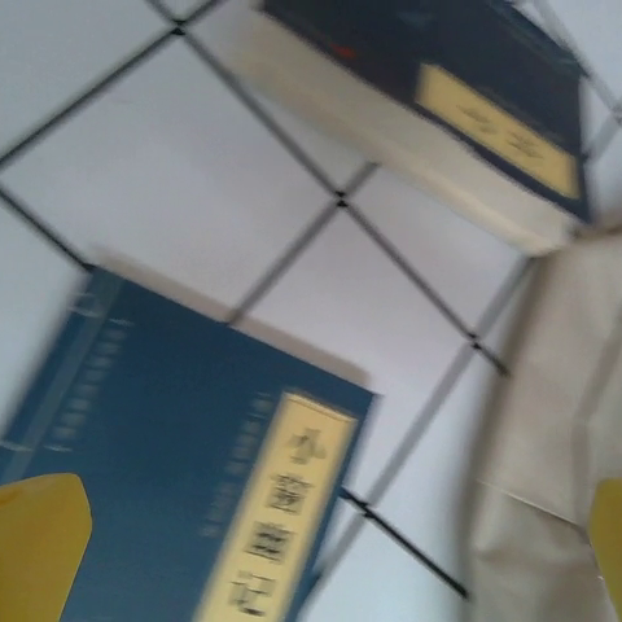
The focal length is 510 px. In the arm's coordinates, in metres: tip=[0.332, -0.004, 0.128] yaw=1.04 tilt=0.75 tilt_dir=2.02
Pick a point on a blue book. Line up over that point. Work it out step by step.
Blue book: pixel (167, 441)
Spot straight below the gripper: (203, 443)
Offset right in the picture ≈ -0.013 m
Offset up in the picture ≈ 0.002 m
Picture right, in the arm's axes = (cos(yaw), sin(yaw)) = (cos(1.04), sin(1.04)) = (0.506, 0.862)
Picture up, in the arm's axes = (-sin(yaw), cos(yaw)) = (-0.862, 0.506)
Move = offset right × picture right + offset up × picture up = -0.013 × (0.506, 0.862) + 0.002 × (-0.862, 0.506) = (-0.008, -0.010) m
Target = tip + move = (0.332, -0.004) + (-0.008, -0.010) = (0.324, -0.014) m
Distance to move = √((-0.008)² + (-0.010)²) = 0.013 m
Lined up to begin with (within 0.02 m)? 0.013 < 0.02, so yes
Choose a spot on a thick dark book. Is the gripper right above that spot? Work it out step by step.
Thick dark book: pixel (441, 91)
Spot straight below the gripper: (203, 443)
Offset right in the picture ≈ 0.098 m
Offset up in the picture ≈ 0.156 m
Picture right, in the arm's axes = (cos(yaw), sin(yaw)) = (cos(1.04), sin(1.04)) = (0.506, 0.862)
Picture up, in the arm's axes = (-sin(yaw), cos(yaw)) = (-0.862, 0.506)
Move = offset right × picture right + offset up × picture up = 0.098 × (0.506, 0.862) + 0.156 × (-0.862, 0.506) = (-0.085, 0.163) m
Target = tip + move = (0.332, -0.004) + (-0.085, 0.163) = (0.247, 0.159) m
Distance to move = √((-0.085)² + 0.163²) = 0.184 m
Lined up (within 0.02 m)? 0.184 ≥ 0.02, so no
